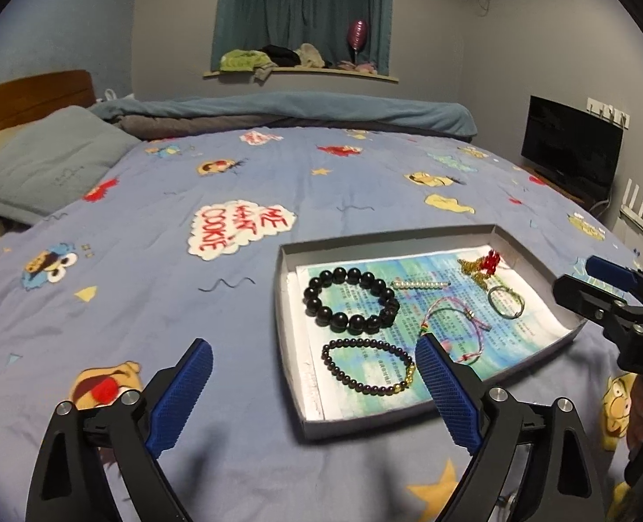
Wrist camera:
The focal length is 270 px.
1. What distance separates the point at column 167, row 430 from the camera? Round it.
0.06 m.
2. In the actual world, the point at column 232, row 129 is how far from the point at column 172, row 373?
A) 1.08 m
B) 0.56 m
A
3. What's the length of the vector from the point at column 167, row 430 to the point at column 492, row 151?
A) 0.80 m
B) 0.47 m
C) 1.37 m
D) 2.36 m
D
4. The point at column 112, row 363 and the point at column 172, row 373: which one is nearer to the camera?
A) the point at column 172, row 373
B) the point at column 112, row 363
A
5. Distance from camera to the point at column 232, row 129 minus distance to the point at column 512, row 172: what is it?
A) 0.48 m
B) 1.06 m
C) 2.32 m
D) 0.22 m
D
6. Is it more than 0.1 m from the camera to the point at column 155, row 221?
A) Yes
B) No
A
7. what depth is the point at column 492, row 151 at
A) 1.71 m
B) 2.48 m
A
